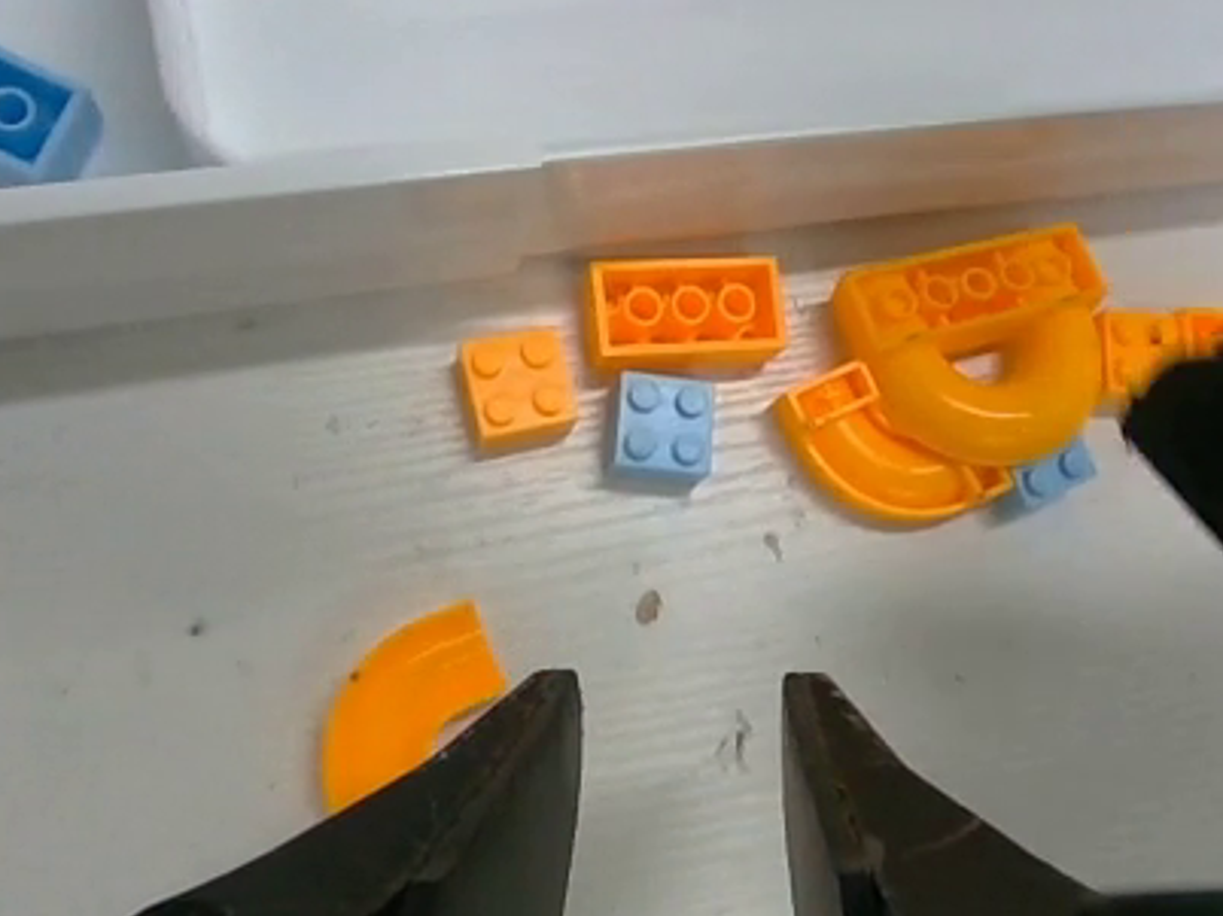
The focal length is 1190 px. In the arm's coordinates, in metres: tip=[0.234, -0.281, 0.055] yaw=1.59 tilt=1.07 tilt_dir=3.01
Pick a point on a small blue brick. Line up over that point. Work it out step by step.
Small blue brick: pixel (16, 123)
Spot straight below the gripper: (629, 714)
Offset right in the picture ≈ -0.093 m
Offset up in the picture ≈ 0.084 m
Picture right, in the arm's axes = (cos(yaw), sin(yaw)) = (cos(1.59), sin(1.59)) = (-0.019, 1.000)
Picture up, in the arm's axes = (-sin(yaw), cos(yaw)) = (-1.000, -0.019)
Move = offset right × picture right + offset up × picture up = -0.093 × (-0.019, 1.000) + 0.084 × (-1.000, -0.019) = (-0.082, -0.095) m
Target = tip + move = (0.234, -0.281) + (-0.082, -0.095) = (0.152, -0.376) m
Distance to move = √((-0.082)² + (-0.095)²) = 0.125 m
Already lined up (within 0.02 m)? 0.125 ≥ 0.02, so no
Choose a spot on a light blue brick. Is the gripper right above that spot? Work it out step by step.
Light blue brick: pixel (664, 415)
Spot straight below the gripper: (629, 714)
Offset right in the picture ≈ 0.004 m
Offset up in the picture ≈ 0.048 m
Picture right, in the arm's axes = (cos(yaw), sin(yaw)) = (cos(1.59), sin(1.59)) = (-0.019, 1.000)
Picture up, in the arm's axes = (-sin(yaw), cos(yaw)) = (-1.000, -0.019)
Move = offset right × picture right + offset up × picture up = 0.004 × (-0.019, 1.000) + 0.048 × (-1.000, -0.019) = (-0.048, 0.003) m
Target = tip + move = (0.234, -0.281) + (-0.048, 0.003) = (0.186, -0.278) m
Distance to move = √((-0.048)² + 0.003²) = 0.048 m
Lined up (within 0.02 m)? 0.048 ≥ 0.02, so no
